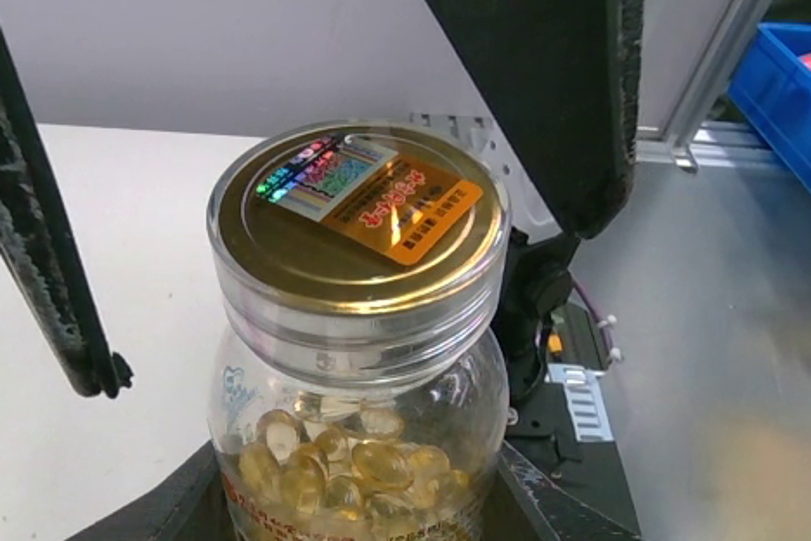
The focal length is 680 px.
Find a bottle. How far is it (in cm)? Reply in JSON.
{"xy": [359, 233], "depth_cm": 8.5}
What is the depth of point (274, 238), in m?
0.09
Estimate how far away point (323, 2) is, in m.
0.65
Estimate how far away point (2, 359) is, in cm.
50.6
